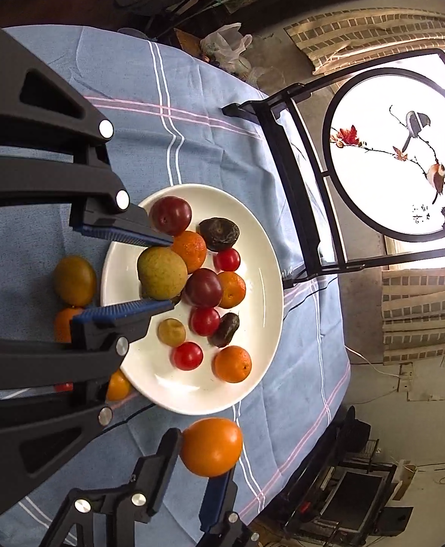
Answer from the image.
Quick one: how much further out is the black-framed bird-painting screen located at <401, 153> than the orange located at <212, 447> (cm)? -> 15.7
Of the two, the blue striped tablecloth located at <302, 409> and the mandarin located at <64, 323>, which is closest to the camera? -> mandarin
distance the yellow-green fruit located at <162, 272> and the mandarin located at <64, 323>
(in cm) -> 10.3
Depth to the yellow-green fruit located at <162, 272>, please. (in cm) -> 10.8
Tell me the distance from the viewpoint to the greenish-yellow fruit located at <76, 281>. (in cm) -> 15.1
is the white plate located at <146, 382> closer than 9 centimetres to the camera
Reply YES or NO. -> NO
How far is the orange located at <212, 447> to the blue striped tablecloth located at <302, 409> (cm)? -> 42.7
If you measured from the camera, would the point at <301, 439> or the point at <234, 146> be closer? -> point at <234, 146>
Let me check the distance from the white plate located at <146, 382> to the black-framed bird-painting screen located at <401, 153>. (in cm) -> 46.0
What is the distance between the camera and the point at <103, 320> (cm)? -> 7.4
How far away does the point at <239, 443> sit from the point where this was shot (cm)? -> 10.4
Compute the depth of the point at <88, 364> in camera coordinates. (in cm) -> 6.1
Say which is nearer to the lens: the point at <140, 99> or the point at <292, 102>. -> point at <140, 99>
